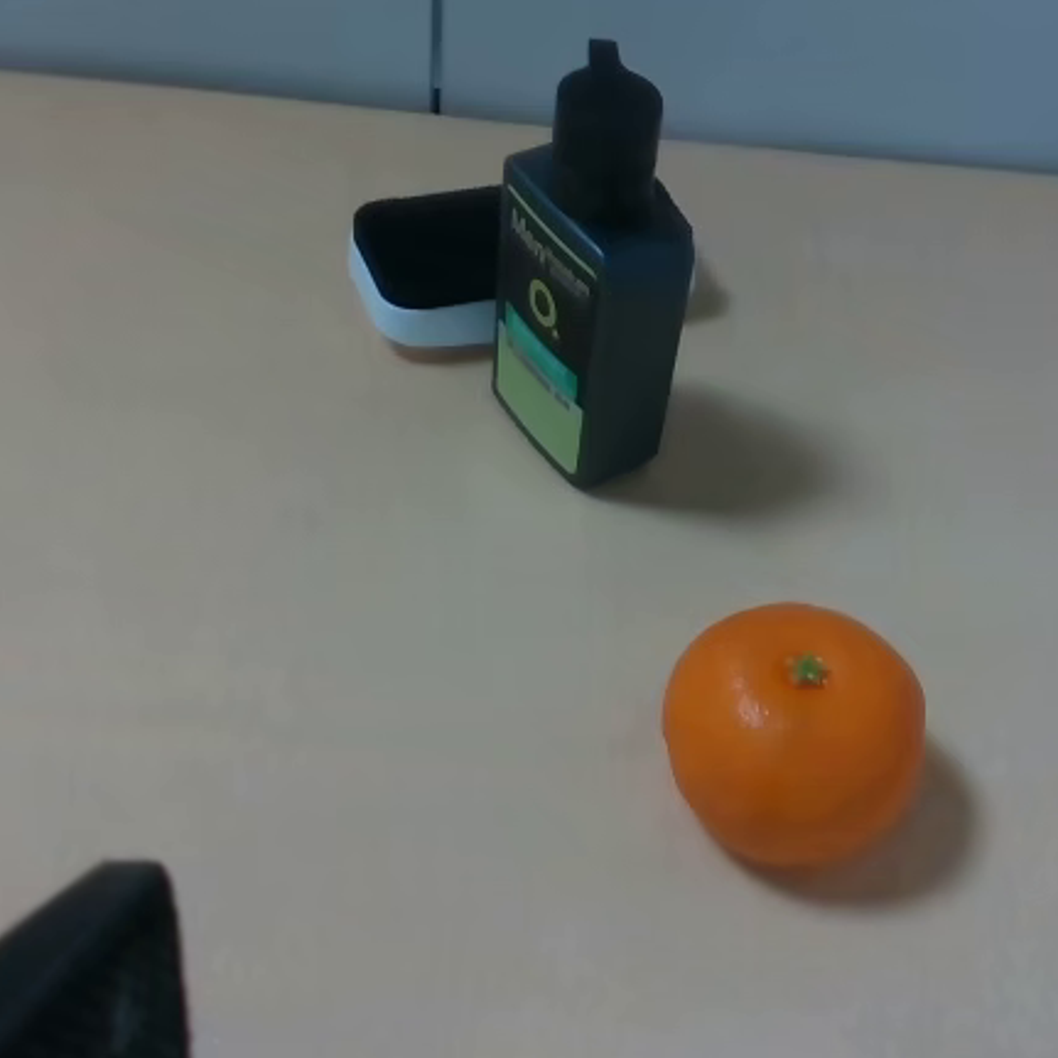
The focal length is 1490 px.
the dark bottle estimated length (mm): 146
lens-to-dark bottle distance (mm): 452
